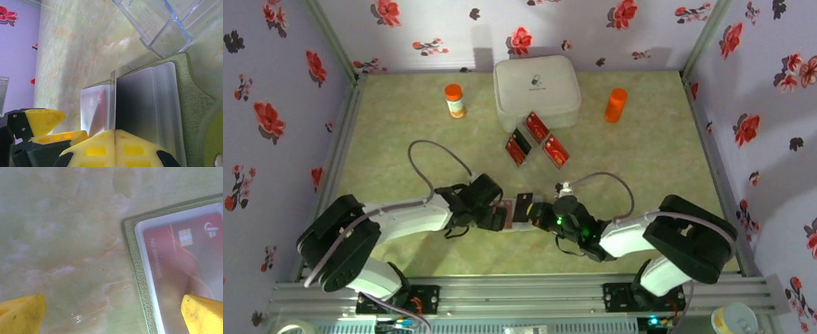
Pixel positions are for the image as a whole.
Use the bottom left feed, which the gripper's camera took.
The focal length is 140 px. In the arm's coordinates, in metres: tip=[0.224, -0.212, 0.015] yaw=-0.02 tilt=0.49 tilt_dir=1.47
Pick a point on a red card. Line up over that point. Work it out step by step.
Red card: pixel (181, 268)
Going straight down, the gripper lands at: (112, 291)
Error right in the picture ≈ 0.050 m
Error up in the picture ≈ 0.017 m
Picture right, in the arm's axes = (cos(yaw), sin(yaw)) = (cos(-0.02), sin(-0.02)) = (1.000, -0.020)
Picture up, in the arm's axes = (-sin(yaw), cos(yaw)) = (0.020, 1.000)
Move = error right × picture right + error up × picture up = 0.050 × (1.000, -0.020) + 0.017 × (0.020, 1.000) = (0.050, 0.016) m
Target = tip + move = (0.224, -0.212) + (0.050, 0.016) = (0.274, -0.196) m
Distance to move = √(0.050² + 0.016²) = 0.052 m
Lined up to begin with (within 0.02 m)? 0.052 ≥ 0.02, so no
